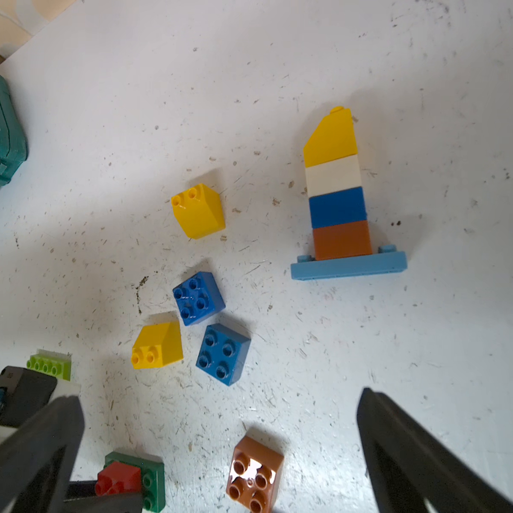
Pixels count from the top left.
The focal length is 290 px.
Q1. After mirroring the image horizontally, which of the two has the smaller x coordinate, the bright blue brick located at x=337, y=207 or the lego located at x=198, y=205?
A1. The bright blue brick.

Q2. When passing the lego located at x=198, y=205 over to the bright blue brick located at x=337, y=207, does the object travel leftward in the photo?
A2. No.

